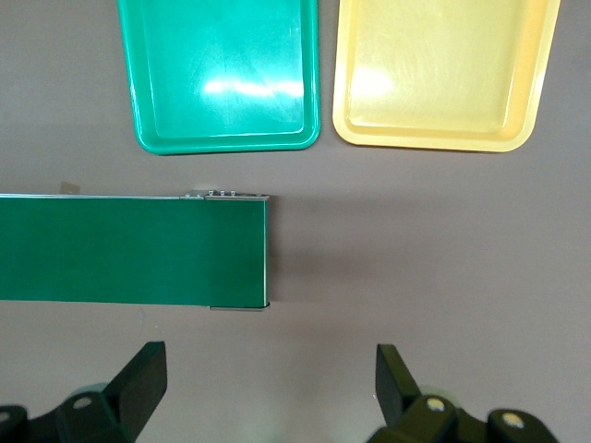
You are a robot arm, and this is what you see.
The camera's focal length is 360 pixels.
The TCP must translate sideways to align with the long dark-green conveyor belt at (130, 250), by 8.3 inches to the left.
The Euclidean distance from the gripper fingertips to the green tray at (223, 75) is 16.8 inches.
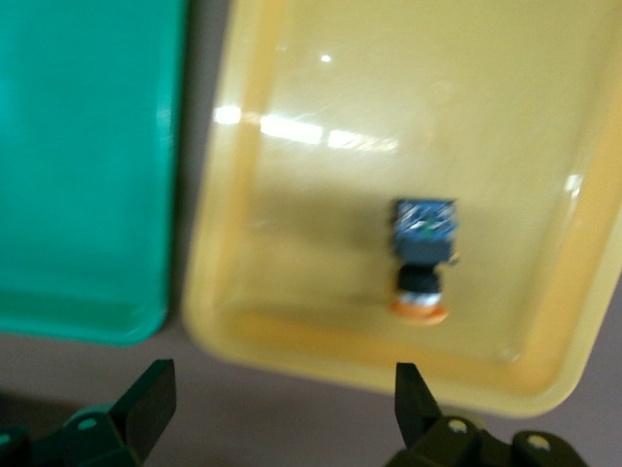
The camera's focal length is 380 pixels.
The TCP must translate sideways to align with the yellow-capped button at (423, 254), by 3.1 inches to the right.
The Euclidean distance from the gripper fingertips to the green tray at (86, 175) is 7.7 inches.
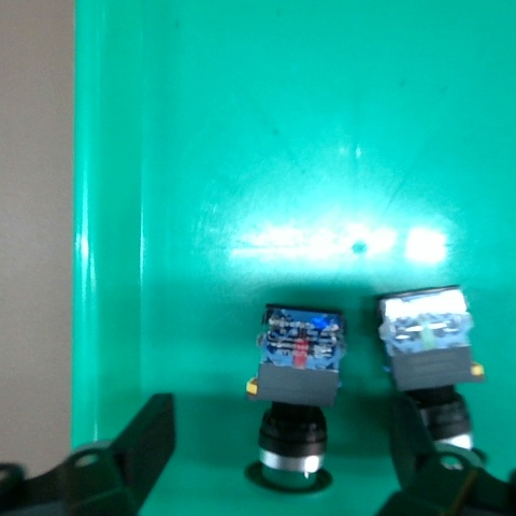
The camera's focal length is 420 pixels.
The TCP must translate sideways to align with the tray at (323, 139), by 0.6 inches to the right.
